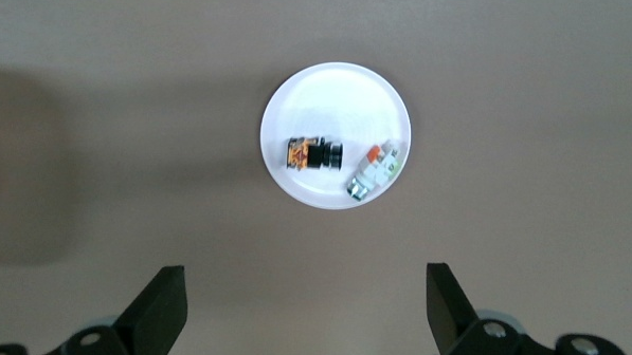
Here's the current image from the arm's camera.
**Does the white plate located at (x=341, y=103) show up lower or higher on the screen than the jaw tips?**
The white plate located at (x=341, y=103) is higher in the camera image.

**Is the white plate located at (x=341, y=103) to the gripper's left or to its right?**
Going by the photo, right.

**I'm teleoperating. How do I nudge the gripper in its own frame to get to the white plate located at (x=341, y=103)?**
Go 1.0in right, 1.7in up and 13.8in forward.

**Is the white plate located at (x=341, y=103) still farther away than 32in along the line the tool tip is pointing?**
No.

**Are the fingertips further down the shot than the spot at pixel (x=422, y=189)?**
Yes.

